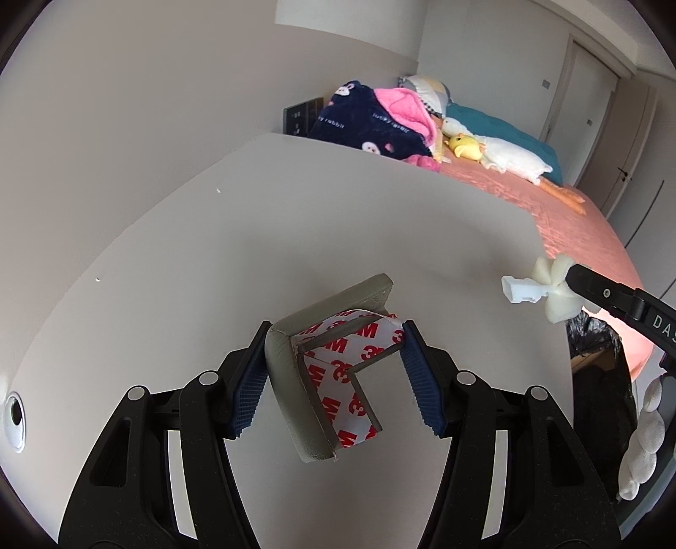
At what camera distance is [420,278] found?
22.1cm

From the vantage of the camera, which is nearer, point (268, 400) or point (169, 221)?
point (268, 400)

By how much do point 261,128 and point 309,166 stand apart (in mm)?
158

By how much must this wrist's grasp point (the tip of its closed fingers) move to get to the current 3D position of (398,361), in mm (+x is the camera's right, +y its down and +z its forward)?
(41, 28, 37)

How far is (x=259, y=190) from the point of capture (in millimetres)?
288

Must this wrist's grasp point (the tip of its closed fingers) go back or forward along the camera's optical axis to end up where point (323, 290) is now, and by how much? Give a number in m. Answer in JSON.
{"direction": "forward", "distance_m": 0.071}

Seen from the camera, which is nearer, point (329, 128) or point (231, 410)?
point (231, 410)

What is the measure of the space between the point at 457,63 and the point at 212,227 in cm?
289.6

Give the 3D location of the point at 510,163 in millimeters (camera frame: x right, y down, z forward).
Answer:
(1010, -624, 1209)

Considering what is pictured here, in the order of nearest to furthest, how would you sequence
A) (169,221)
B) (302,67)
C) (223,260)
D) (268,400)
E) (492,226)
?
(268,400) < (223,260) < (169,221) < (492,226) < (302,67)

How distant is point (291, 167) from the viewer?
0.332m

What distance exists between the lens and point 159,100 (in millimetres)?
192

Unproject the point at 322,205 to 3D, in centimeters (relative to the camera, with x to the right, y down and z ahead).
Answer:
(-1.9, -7.0, 27.7)

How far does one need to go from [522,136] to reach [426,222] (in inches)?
71.95

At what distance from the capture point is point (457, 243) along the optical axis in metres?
0.261

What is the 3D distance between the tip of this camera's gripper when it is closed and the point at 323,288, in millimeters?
76

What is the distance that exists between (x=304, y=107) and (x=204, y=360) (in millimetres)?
531

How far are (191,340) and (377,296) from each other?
137 millimetres

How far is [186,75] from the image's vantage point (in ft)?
0.669

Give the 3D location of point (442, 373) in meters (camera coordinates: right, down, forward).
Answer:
(0.034, 0.034, 0.077)

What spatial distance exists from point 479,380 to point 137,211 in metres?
0.339

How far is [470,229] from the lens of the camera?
0.927ft

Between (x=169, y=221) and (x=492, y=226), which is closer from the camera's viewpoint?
(x=169, y=221)

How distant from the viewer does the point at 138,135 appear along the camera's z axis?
19.0 cm

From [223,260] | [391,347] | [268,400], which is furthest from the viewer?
[223,260]

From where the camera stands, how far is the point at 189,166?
0.286m

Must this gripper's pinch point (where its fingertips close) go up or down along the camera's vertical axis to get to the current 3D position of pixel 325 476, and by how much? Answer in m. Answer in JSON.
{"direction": "down", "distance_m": 0.082}
